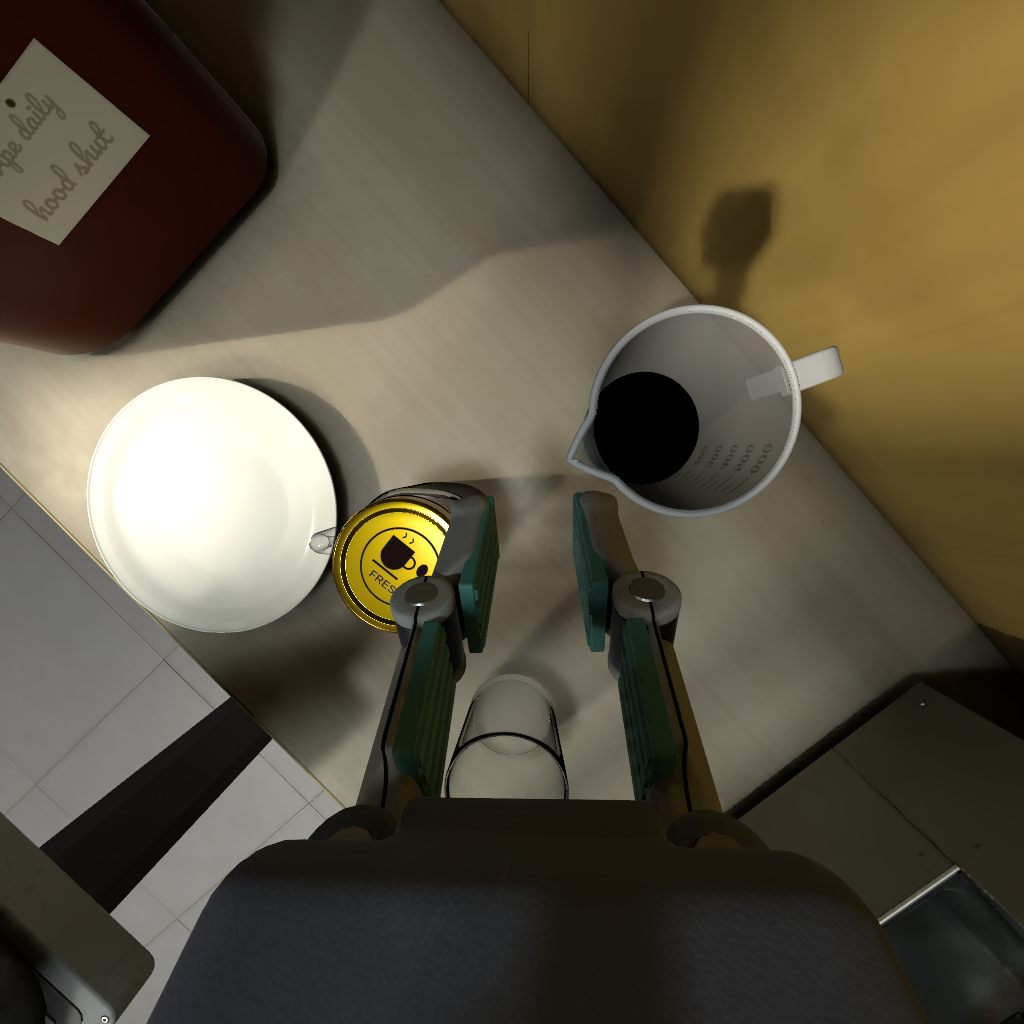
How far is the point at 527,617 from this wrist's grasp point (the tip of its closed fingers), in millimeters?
242

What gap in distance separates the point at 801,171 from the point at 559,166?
19.0 centimetres

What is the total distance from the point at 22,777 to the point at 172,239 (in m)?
1.93

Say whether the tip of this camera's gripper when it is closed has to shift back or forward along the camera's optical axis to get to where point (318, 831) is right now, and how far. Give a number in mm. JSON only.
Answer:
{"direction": "back", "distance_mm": 73}

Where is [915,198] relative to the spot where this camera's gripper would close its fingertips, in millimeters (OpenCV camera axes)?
(146, -131, 33)

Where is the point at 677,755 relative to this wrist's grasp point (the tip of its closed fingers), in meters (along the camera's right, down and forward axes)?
(0.019, 0.026, -0.066)

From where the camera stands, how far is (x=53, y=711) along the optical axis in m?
1.33

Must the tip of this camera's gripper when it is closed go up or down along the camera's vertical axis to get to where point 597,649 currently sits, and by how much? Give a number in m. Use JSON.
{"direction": "down", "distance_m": 0.024}

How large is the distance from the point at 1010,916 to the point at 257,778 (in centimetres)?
161.5

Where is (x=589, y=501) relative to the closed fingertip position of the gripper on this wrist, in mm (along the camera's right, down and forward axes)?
(16, -15, -3)

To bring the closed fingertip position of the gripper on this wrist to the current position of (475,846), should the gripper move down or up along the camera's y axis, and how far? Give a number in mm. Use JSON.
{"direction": "down", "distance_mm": 26}

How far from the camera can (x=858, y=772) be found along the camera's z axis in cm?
32.5

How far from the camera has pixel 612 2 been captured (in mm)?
210

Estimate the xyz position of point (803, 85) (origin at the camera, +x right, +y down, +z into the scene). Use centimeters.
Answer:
(11.2, -16.4, 17.1)

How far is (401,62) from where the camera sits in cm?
32.3

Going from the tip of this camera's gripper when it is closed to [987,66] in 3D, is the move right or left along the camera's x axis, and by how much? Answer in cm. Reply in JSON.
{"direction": "right", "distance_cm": 13.1}

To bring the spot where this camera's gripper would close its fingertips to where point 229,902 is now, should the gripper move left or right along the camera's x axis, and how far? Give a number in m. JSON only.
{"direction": "left", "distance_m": 0.036}

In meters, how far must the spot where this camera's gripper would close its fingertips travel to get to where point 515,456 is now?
0.22

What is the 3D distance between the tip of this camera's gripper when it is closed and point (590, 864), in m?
0.09

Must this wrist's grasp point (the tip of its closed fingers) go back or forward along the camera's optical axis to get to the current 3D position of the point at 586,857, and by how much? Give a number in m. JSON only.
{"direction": "back", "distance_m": 0.088}
